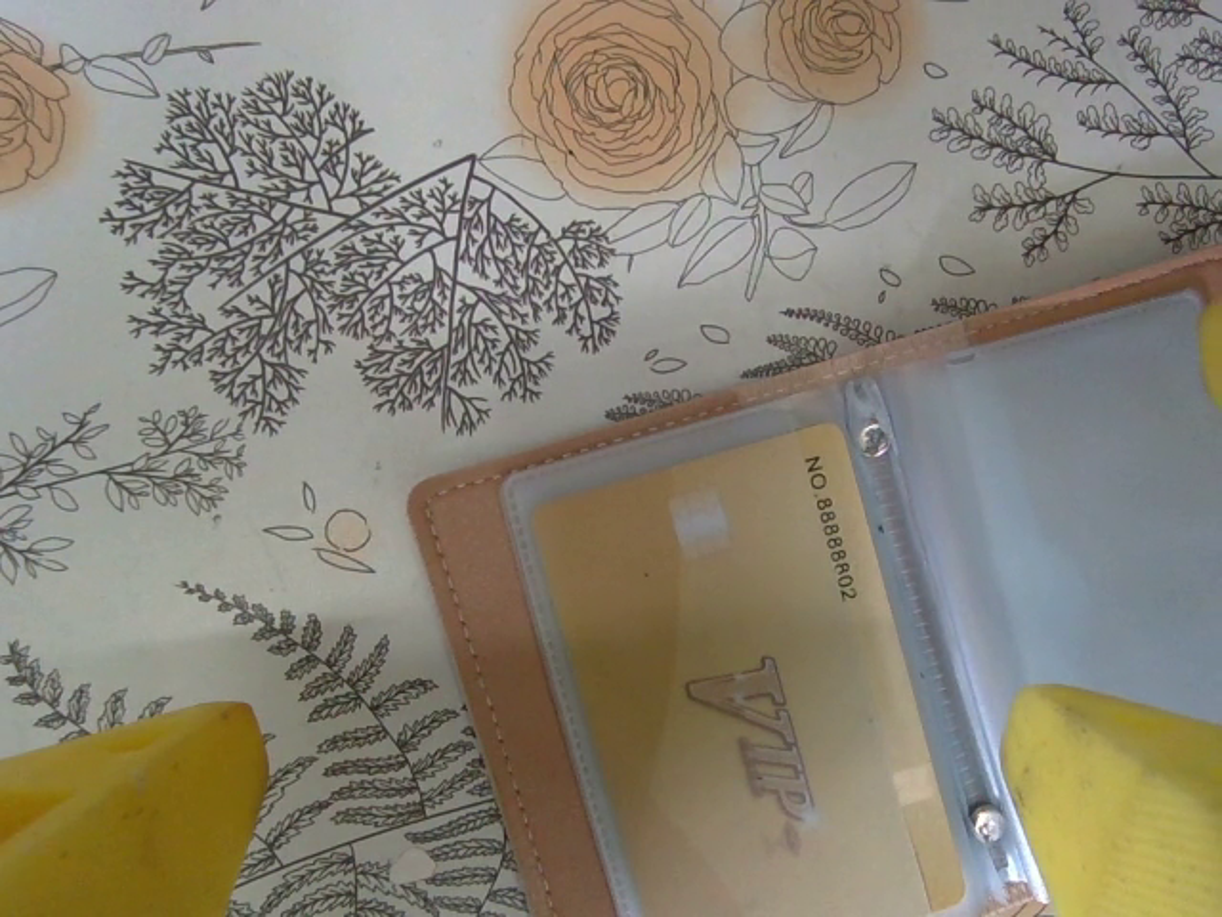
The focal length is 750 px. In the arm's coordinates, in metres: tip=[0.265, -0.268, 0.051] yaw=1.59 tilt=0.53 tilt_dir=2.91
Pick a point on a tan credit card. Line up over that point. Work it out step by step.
Tan credit card: pixel (718, 597)
Where the gripper would land: (607, 682)
Gap right in the image ≈ 0.019 m
Gap up in the image ≈ 0.014 m
Image right, in the arm's axes = (cos(yaw), sin(yaw)) = (cos(1.59), sin(1.59)) = (-0.019, 1.000)
Image up, in the arm's axes = (-sin(yaw), cos(yaw)) = (-1.000, -0.019)
Move = gap right · image right + gap up · image up = 0.019 · (-0.019, 1.000) + 0.014 · (-1.000, -0.019) = (-0.014, 0.019) m
New position = tip + move = (0.265, -0.268) + (-0.014, 0.019) = (0.251, -0.249) m
Length of the move = √((-0.014)² + 0.019²) = 0.024 m
Already lined up (within 0.02 m)? 0.024 ≥ 0.02, so no
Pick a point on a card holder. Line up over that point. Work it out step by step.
Card holder: pixel (503, 526)
Where the gripper would land: (607, 682)
Gap right in the image ≈ -0.017 m
Gap up in the image ≈ 0.025 m
Image right, in the arm's axes = (cos(yaw), sin(yaw)) = (cos(1.59), sin(1.59)) = (-0.019, 1.000)
Image up, in the arm's axes = (-sin(yaw), cos(yaw)) = (-1.000, -0.019)
Move = gap right · image right + gap up · image up = -0.017 · (-0.019, 1.000) + 0.025 · (-1.000, -0.019) = (-0.025, -0.017) m
New position = tip + move = (0.265, -0.268) + (-0.025, -0.017) = (0.240, -0.285) m
Length of the move = √((-0.025)² + (-0.017)²) = 0.030 m
Already lined up (within 0.02 m)? 0.030 ≥ 0.02, so no
